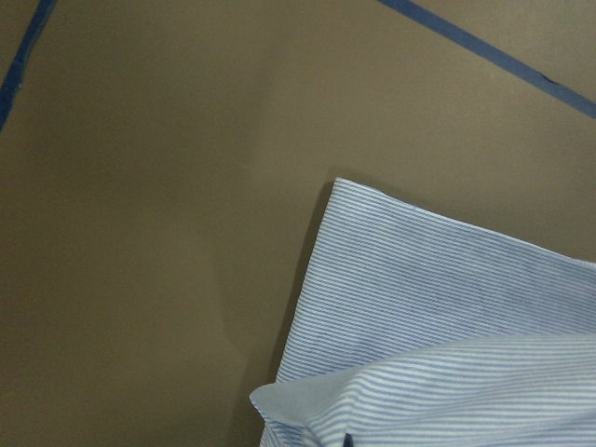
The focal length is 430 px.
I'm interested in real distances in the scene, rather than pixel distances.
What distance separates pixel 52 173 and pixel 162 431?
0.166 m

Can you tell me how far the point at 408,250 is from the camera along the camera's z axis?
0.266 m

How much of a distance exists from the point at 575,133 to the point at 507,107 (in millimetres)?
53

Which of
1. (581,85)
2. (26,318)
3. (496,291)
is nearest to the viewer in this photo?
(26,318)

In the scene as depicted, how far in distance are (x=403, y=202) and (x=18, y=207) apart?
0.227 meters

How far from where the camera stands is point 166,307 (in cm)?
26.1

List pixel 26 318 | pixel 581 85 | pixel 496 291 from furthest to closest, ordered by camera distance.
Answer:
pixel 581 85
pixel 496 291
pixel 26 318

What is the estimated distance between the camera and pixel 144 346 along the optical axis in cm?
26.0

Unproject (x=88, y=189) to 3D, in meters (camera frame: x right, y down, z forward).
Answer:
(-0.122, -0.021, 0.252)

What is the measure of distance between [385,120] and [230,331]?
16.4cm

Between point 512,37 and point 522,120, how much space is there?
5.5cm

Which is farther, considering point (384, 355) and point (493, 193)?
point (493, 193)

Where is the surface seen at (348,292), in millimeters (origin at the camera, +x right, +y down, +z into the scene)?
(30, 40, 261)

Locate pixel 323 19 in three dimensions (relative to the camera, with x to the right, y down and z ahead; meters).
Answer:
(0.016, -0.128, 0.268)

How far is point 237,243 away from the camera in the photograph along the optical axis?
0.265 metres

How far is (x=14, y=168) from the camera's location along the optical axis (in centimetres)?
24.7

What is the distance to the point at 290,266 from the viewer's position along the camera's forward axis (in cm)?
26.8

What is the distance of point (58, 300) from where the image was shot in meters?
0.251

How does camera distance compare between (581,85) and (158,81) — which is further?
(581,85)

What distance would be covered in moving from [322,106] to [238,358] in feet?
0.541

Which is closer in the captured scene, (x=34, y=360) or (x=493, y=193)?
(x=34, y=360)

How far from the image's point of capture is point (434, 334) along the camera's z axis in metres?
0.265

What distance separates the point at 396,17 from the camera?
0.275 m
